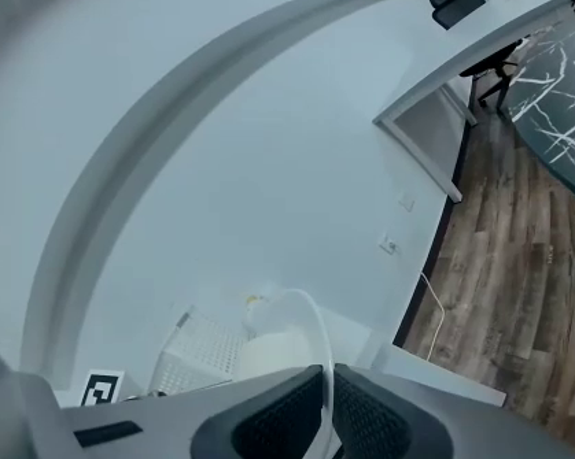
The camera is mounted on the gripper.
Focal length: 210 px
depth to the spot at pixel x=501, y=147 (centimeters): 87.4
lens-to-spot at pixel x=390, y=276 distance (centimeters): 86.9
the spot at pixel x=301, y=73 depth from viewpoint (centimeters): 92.4
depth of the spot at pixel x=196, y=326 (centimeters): 52.3
